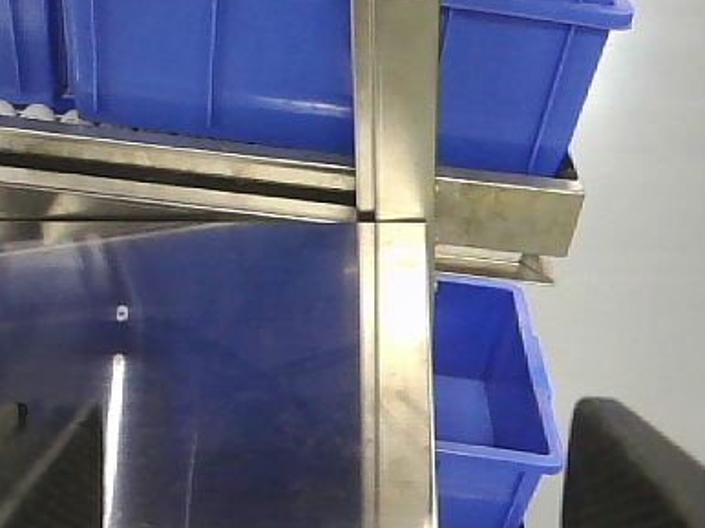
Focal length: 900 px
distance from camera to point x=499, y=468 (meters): 1.111
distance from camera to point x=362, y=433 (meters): 0.554
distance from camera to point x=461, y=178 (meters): 0.798
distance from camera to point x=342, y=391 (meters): 0.584
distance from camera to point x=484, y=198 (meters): 0.797
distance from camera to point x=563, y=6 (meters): 0.729
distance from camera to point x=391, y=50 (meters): 0.660
